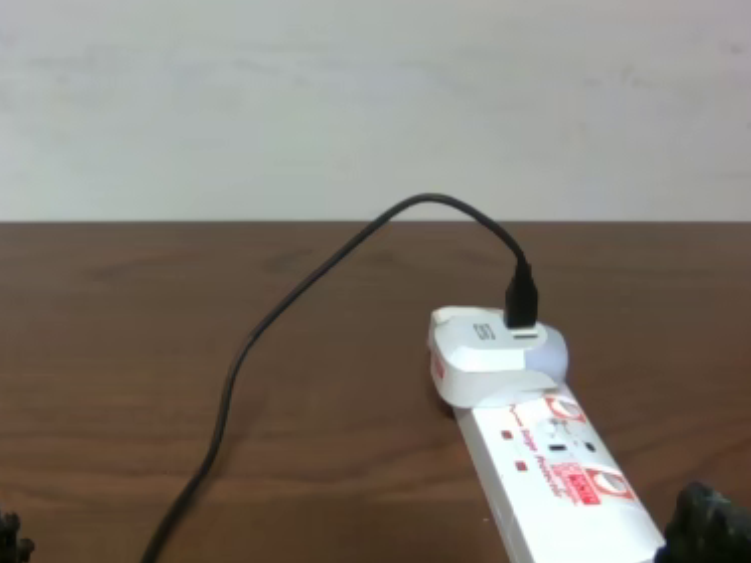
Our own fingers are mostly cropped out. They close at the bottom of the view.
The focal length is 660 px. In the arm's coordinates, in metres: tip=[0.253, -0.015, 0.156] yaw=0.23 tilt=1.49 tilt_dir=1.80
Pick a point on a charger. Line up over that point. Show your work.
Charger: at (286, 304)
Where the gripper would land: below the picture
Offset right in the picture ≈ -0.025 m
Offset up in the picture ≈ 0.340 m
Picture right, in the arm's axes = (cos(yaw), sin(yaw)) = (cos(0.23), sin(0.23)) = (0.974, 0.228)
Picture up, in the arm's axes = (-sin(yaw), cos(yaw)) = (-0.228, 0.974)
Move = offset right × picture right + offset up × picture up = -0.025 × (0.974, 0.228) + 0.340 × (-0.228, 0.974) = (-0.102, 0.325) m
Target = tip + move = (0.253, -0.015) + (-0.102, 0.325) = (0.151, 0.310) m
Distance to move = √((-0.102)² + 0.325²) = 0.341 m
Lined up before the move (within 0.02 m)? 0.341 ≥ 0.02, so no
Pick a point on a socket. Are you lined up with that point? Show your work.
Socket: at (550, 485)
Where the gripper would land: below the picture
Offset right in the picture ≈ 0.104 m
Offset up in the picture ≈ 0.155 m
Picture right, in the arm's axes = (cos(yaw), sin(yaw)) = (cos(0.23), sin(0.23)) = (0.974, 0.228)
Picture up, in the arm's axes = (-sin(yaw), cos(yaw)) = (-0.228, 0.974)
Move = offset right × picture right + offset up × picture up = 0.104 × (0.974, 0.228) + 0.155 × (-0.228, 0.974) = (0.066, 0.175) m
Target = tip + move = (0.253, -0.015) + (0.066, 0.175) = (0.319, 0.160) m
Distance to move = √(0.066² + 0.175²) = 0.187 m
Lined up (within 0.02 m)? 0.187 ≥ 0.02, so no
